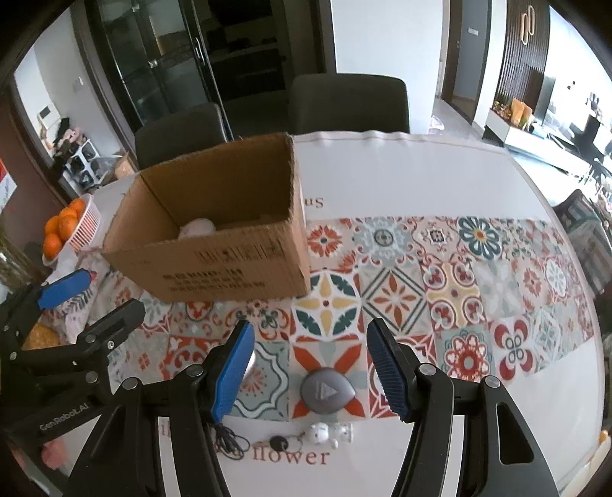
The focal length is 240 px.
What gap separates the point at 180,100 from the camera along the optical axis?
111.6 cm

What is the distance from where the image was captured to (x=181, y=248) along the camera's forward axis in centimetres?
18.9

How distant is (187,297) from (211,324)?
0.167 feet

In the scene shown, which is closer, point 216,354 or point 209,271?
point 216,354

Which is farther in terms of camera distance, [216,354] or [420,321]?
[420,321]

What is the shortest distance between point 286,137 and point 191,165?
13.5 cm

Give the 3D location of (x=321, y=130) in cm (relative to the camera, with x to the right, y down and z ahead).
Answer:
(3.9, -41.6, 65.3)

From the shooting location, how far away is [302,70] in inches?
43.55

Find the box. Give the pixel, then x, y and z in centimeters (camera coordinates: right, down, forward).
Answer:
[214, 237], at (-7.7, -2.1, 18.0)

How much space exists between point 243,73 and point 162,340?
3.325 m

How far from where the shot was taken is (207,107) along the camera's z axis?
0.511m

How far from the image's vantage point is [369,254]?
331 millimetres

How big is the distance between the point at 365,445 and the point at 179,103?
1841mm

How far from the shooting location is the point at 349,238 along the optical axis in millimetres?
348

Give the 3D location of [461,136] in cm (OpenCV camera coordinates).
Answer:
(159.7, -133.2, 182.4)

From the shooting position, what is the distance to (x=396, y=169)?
42.6 cm

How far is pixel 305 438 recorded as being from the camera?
213 mm

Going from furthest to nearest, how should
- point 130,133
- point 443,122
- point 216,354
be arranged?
1. point 443,122
2. point 130,133
3. point 216,354
